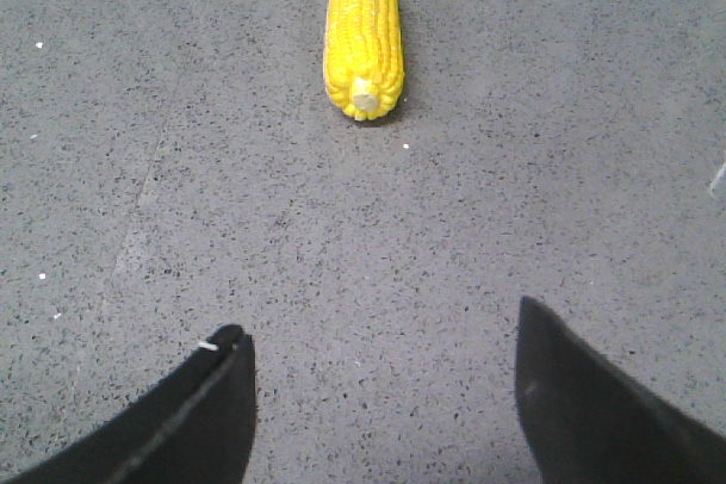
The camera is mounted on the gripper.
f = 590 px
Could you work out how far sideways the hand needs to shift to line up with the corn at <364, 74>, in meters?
0.013 left
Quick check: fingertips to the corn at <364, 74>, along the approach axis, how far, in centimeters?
25.0
